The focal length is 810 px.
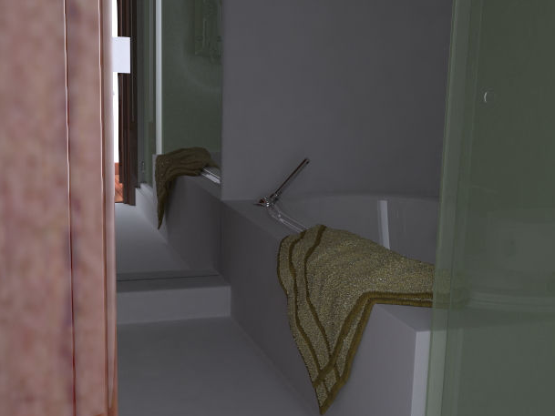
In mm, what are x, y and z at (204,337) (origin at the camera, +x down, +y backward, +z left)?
(489, -3058, 274)

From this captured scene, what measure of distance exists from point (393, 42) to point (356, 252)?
155cm

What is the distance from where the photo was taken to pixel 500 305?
156 cm

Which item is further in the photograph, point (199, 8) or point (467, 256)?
point (199, 8)

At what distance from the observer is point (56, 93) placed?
0.56 m

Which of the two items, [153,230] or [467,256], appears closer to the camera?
[467,256]

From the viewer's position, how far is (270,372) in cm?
272

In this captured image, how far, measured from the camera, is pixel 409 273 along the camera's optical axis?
206 cm

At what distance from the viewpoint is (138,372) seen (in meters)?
2.70

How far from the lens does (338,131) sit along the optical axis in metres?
3.53

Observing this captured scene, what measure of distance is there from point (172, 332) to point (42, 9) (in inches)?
104

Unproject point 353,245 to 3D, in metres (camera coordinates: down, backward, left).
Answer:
(0.11, -2.34, -0.22)

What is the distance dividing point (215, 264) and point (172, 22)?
1.00 m

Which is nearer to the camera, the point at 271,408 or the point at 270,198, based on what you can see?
the point at 271,408

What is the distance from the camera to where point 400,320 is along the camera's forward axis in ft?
6.05

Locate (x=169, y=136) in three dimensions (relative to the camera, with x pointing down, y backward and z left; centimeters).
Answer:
(-29, -329, 43)

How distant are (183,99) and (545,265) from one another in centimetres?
212

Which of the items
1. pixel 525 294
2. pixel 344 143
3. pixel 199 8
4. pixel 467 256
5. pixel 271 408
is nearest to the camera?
pixel 525 294

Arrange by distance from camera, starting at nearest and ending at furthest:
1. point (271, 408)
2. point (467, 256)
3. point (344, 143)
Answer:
point (467, 256)
point (271, 408)
point (344, 143)

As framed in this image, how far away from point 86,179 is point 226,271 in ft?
9.22

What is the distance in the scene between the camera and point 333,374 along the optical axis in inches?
85.3

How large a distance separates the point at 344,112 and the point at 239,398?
1495 millimetres

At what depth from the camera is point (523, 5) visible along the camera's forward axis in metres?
1.47
